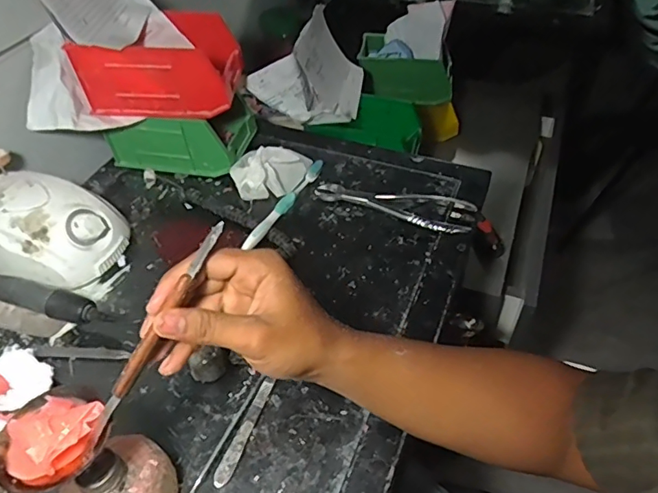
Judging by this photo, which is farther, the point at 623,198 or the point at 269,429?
the point at 623,198

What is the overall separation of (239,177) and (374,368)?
1.109 ft

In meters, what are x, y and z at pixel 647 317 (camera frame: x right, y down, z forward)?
(0.838, 0.188, 1.287)

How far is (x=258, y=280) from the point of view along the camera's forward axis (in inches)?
14.31

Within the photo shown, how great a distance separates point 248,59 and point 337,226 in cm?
59.6

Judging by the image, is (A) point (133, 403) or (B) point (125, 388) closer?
(B) point (125, 388)

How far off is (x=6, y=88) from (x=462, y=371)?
1.937ft

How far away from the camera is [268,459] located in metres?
0.426

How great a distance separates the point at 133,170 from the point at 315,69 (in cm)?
27.8

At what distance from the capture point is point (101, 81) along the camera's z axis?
0.591m

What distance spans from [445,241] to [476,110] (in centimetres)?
46.1

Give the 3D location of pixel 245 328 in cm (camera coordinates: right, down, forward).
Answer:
(-5.4, 5.4, 33.9)

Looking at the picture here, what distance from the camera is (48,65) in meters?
0.596

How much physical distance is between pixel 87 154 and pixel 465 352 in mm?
532

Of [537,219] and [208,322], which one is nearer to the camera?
[208,322]

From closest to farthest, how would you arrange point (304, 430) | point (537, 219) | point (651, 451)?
point (651, 451) < point (304, 430) < point (537, 219)

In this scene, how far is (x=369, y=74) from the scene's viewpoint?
88.0 centimetres

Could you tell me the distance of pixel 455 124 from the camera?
0.933 m

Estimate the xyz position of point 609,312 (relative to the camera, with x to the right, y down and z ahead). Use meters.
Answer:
(0.754, 0.177, 1.324)

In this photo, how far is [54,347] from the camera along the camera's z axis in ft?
1.672

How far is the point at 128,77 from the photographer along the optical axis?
1.932ft

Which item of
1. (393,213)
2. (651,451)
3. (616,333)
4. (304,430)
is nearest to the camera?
(651,451)

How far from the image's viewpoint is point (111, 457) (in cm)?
36.9
